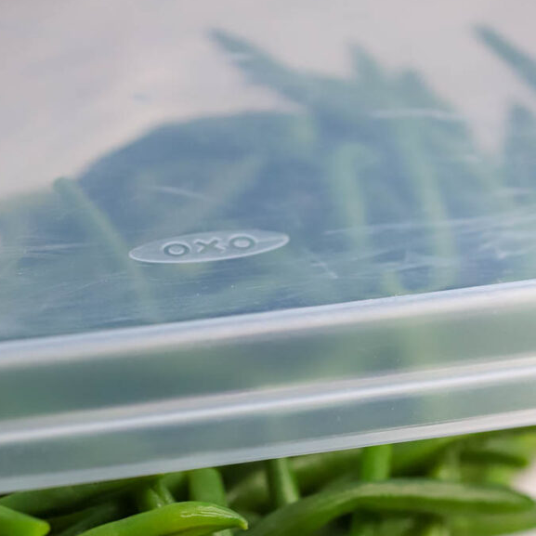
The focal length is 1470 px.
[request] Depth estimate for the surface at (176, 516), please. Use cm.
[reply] 27.8 centimeters
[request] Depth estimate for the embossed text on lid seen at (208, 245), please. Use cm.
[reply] 29.6 centimeters
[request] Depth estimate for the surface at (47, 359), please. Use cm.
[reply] 25.9 centimeters
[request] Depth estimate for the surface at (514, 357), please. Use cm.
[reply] 28.2 centimeters
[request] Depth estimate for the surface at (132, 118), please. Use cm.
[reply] 33.4 centimeters
